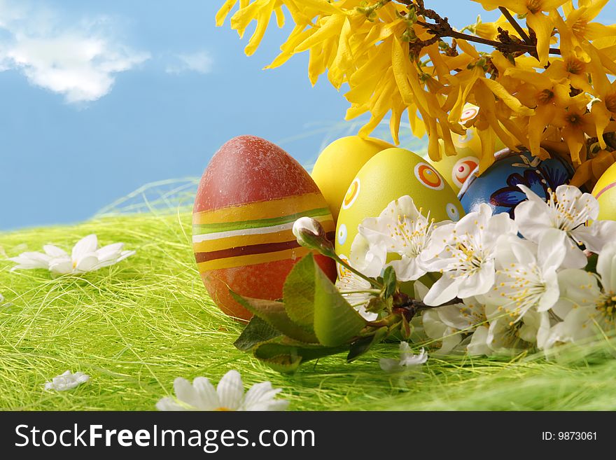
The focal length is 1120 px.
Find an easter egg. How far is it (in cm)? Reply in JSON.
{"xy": [253, 221], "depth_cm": 38.1}
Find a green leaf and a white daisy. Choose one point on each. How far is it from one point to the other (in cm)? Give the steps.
Green leaf: pixel (290, 353), depth ≈ 31.8 cm
White daisy: pixel (222, 395), depth ≈ 30.7 cm
Offset across the image ≈ 2.1 cm
Depth offset = 31.8 − 30.7 = 1.1 cm
Total distance = √(offset across the image² + depth offset²) = √(2.1² + 1.1²) = 2.4 cm
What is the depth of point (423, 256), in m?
0.331
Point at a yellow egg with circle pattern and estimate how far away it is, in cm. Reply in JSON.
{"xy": [390, 187], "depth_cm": 36.3}
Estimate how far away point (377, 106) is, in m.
0.365
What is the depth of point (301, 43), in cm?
36.2
